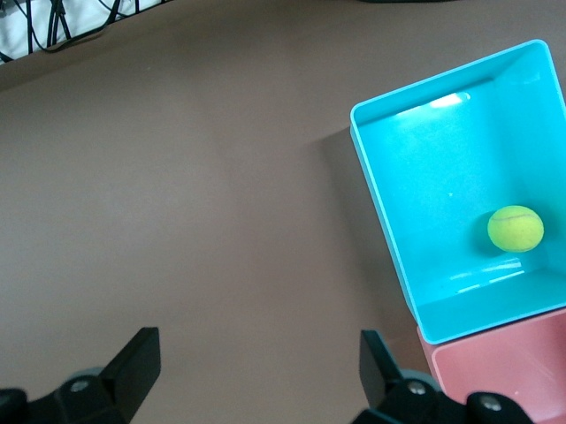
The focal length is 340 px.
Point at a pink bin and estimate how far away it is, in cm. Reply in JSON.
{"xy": [504, 371], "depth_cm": 52.6}
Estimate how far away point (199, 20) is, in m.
0.510
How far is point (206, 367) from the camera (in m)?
0.561
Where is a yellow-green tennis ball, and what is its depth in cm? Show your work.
Position in the image: (515, 229)
Opposite edges: (515, 205), (515, 253)
Span in pixels = 253 - 205 = 48 px
Actual span ≈ 6.6 cm
Depth = focal length * actual span / span in pixels = 340 * 6.6 / 48 = 46.8 cm
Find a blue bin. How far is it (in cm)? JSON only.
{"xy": [384, 218], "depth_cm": 42.7}
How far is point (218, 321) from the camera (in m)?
0.552
